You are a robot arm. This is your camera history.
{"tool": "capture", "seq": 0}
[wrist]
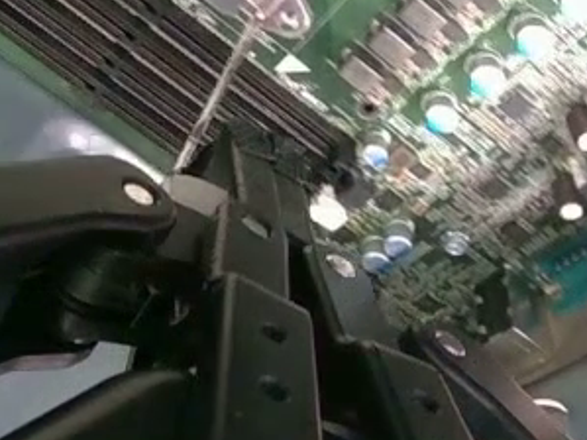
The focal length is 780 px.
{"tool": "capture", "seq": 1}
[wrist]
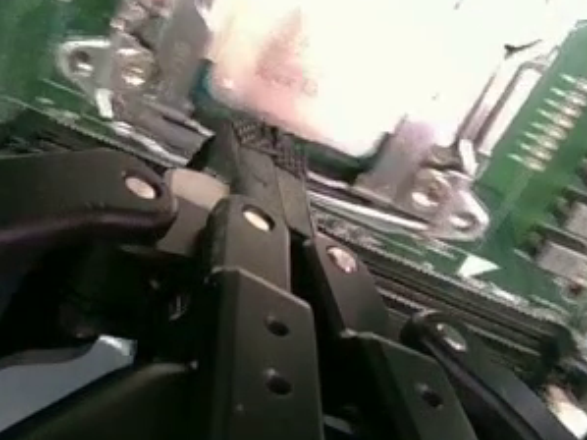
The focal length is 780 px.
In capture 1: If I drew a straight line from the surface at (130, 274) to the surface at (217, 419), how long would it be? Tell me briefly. Approximately 0.04 m.
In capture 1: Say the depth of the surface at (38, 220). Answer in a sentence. The depth is 0.09 m.
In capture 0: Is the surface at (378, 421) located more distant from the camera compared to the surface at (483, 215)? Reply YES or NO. NO
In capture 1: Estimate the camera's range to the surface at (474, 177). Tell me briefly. Approximately 0.18 m.
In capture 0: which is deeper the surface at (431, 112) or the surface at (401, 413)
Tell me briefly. The surface at (431, 112).
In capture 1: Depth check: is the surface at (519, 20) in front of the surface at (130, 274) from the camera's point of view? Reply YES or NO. NO
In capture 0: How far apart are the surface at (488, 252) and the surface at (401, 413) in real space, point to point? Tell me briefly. Straight line: 0.16 m.
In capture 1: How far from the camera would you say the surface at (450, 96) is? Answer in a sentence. I'd say 0.16 m.
